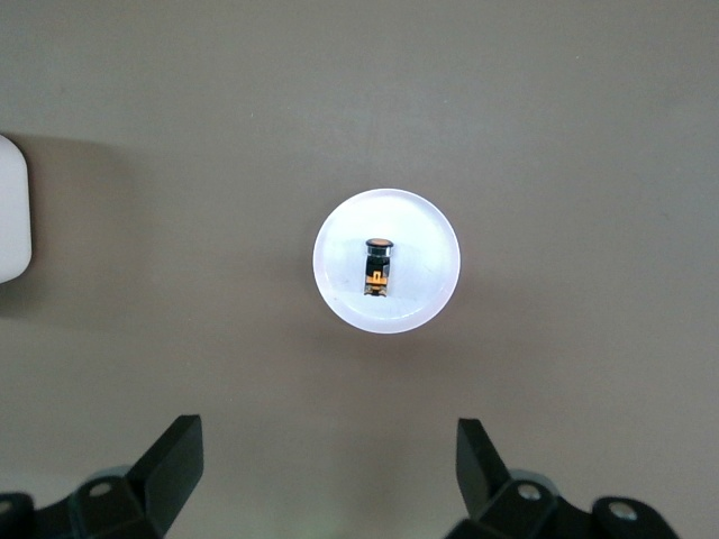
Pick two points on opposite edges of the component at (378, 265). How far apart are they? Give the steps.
True span ≈ 7.2 cm
Edges: (377, 296), (379, 238)
Apparent span = √((379 − 377)² + (296 − 238)²) = 58 px
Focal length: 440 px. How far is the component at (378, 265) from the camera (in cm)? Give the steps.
Depth = focal length × true span ÷ apparent span = 440 × 7.2 ÷ 58 = 54.6 cm
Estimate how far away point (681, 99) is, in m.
0.510
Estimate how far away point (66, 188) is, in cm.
57.9
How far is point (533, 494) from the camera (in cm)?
10.3
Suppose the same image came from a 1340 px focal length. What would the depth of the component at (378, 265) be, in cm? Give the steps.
Depth = focal length × true span ÷ apparent span = 1340 × 7.2 ÷ 58 = 166.3 cm
